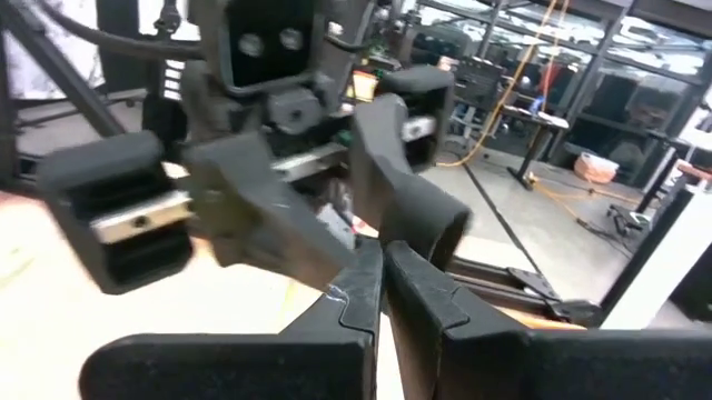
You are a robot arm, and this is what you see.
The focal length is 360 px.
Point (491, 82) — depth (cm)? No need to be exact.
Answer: 339 centimeters
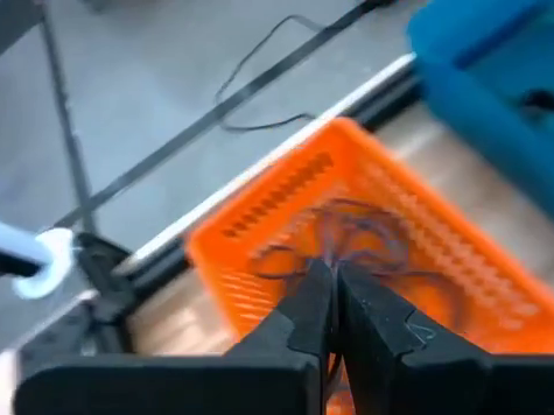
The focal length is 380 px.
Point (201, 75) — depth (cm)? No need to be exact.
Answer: 175 centimeters
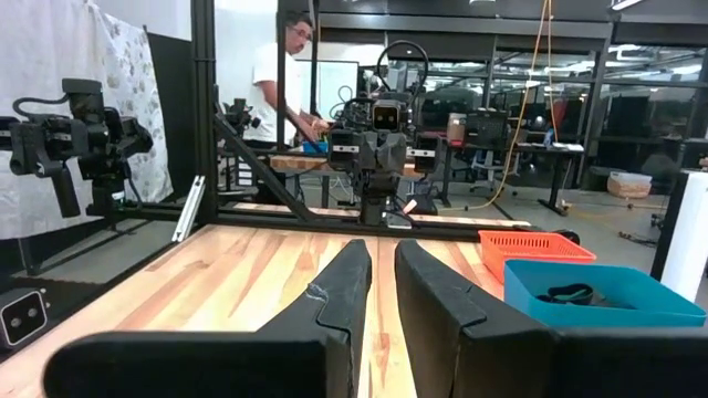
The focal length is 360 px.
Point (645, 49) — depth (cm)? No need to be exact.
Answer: 402 centimeters
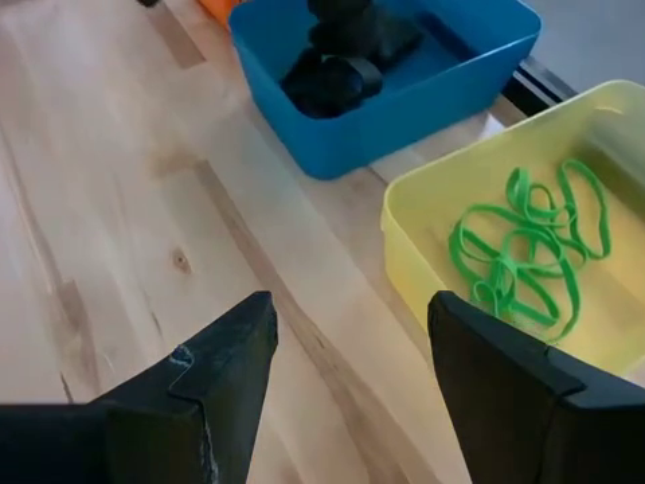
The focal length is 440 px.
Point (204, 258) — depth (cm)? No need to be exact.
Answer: 27 centimeters
